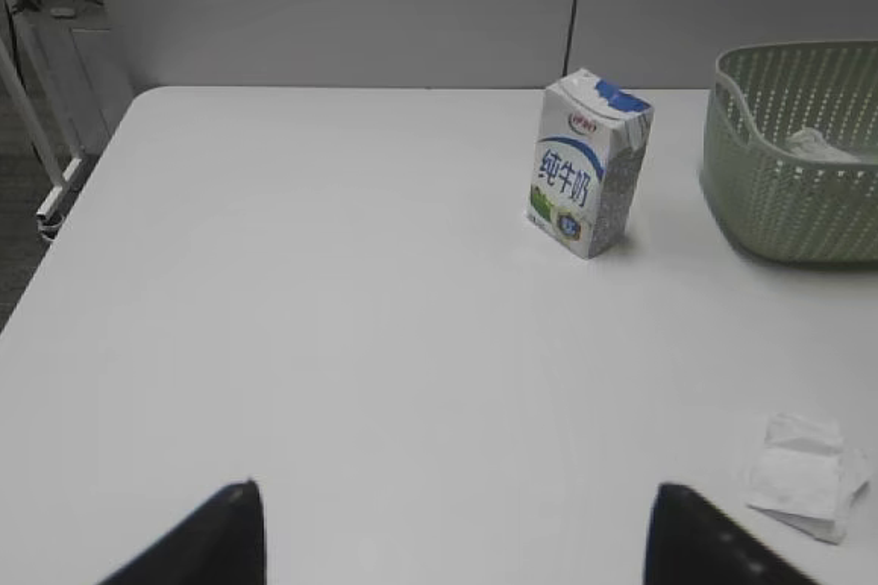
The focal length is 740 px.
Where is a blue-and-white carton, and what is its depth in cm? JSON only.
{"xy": [593, 135], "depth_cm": 46.3}
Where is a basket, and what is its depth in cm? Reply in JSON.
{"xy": [792, 208], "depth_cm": 46.8}
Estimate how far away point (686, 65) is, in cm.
65.6
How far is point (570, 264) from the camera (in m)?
0.518
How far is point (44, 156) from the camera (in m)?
1.525
